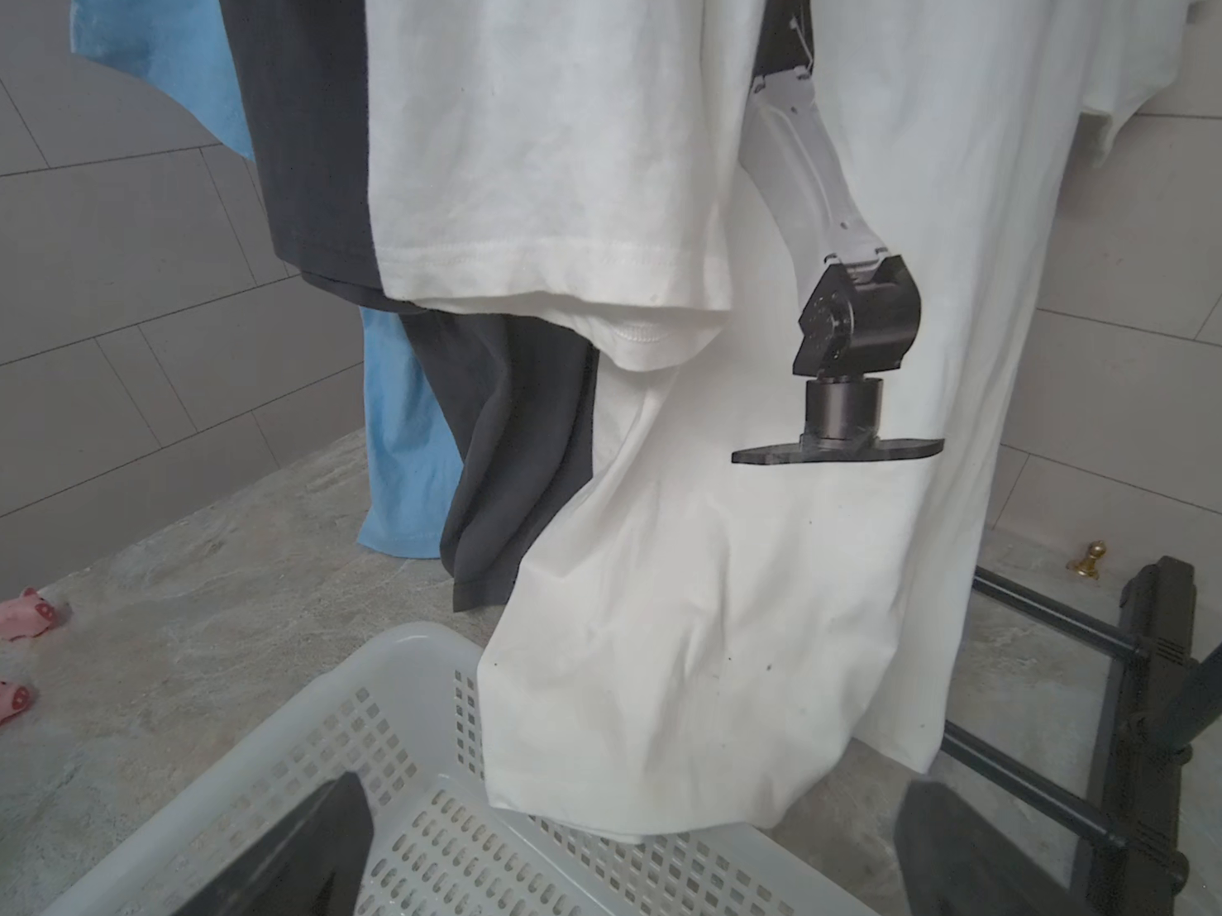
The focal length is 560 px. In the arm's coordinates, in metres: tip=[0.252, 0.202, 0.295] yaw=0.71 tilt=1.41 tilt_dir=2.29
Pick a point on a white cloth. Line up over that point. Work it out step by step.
White cloth: at (556, 81)
Spot straight below the gripper: below the picture
Offset right in the picture ≈ -0.028 m
Offset up in the picture ≈ 0.209 m
Picture right, in the arm's axes = (cos(yaw), sin(yaw)) = (cos(0.71), sin(0.71)) = (0.758, 0.652)
Picture up, in the arm's axes = (-sin(yaw), cos(yaw)) = (-0.652, 0.758)
Move = offset right · picture right + offset up · picture up = -0.028 · (0.758, 0.652) + 0.209 · (-0.652, 0.758) = (-0.157, 0.140) m
Target = tip + move = (0.252, 0.202) + (-0.157, 0.140) = (0.095, 0.342) m
Distance to move = √((-0.157)² + 0.140²) = 0.210 m
Lined up before moving (within 0.02 m)? 0.210 ≥ 0.02, so no
